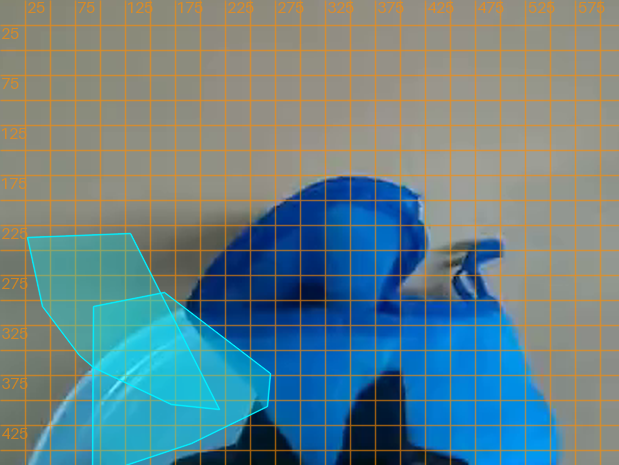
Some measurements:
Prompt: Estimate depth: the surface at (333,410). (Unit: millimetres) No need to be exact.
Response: 124 mm

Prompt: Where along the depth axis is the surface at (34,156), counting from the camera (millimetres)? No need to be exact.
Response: 268 mm

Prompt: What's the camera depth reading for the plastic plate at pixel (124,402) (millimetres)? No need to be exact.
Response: 254 mm

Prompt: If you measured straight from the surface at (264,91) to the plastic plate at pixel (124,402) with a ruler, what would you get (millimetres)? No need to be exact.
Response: 142 mm

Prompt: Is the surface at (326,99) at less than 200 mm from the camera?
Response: no

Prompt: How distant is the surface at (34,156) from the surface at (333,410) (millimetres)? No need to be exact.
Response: 200 mm

